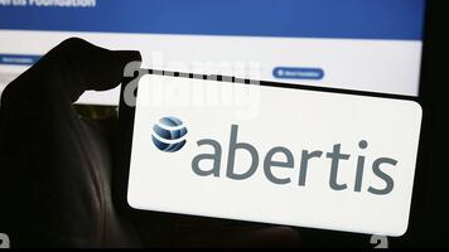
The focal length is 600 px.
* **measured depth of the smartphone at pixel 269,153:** 308 millimeters
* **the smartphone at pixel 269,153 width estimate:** 71 millimeters
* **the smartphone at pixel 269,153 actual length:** 150 millimeters
